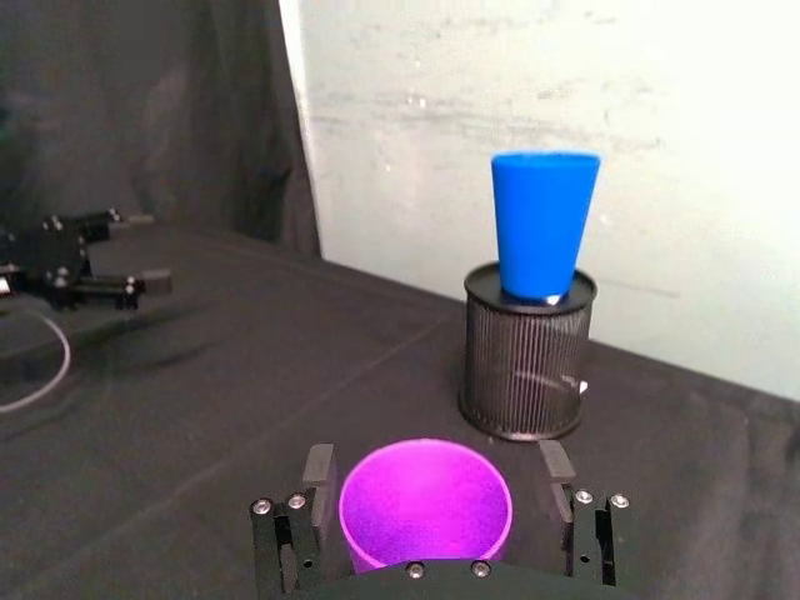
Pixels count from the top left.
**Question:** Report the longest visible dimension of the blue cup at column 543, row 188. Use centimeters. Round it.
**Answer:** 9 centimeters

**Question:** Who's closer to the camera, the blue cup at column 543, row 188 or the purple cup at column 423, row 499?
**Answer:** The purple cup

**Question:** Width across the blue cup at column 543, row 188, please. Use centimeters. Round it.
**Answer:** 5 centimeters

